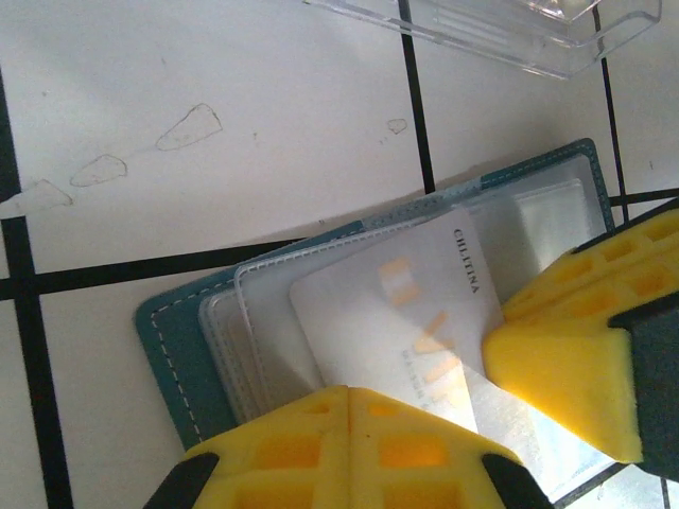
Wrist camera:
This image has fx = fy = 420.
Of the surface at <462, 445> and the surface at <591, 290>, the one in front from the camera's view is the surface at <462, 445>.
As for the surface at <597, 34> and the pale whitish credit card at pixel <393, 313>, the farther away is the surface at <597, 34>.
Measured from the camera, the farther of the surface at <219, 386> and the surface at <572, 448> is the surface at <572, 448>.
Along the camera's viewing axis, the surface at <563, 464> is 14 cm out.
